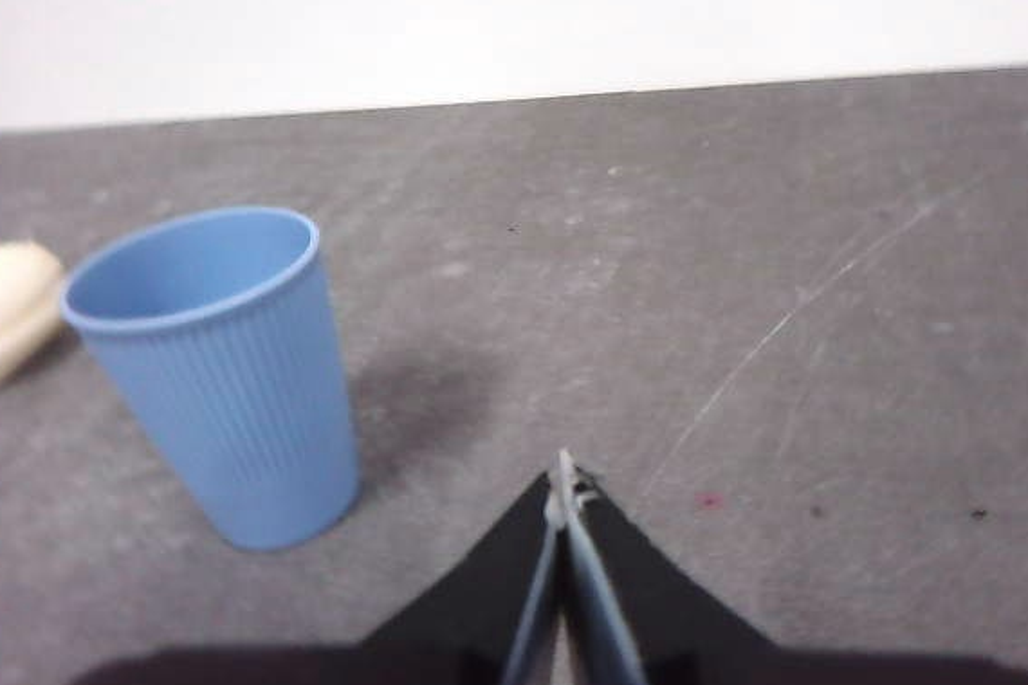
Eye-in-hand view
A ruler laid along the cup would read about 123mm.
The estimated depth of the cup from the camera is 246mm.
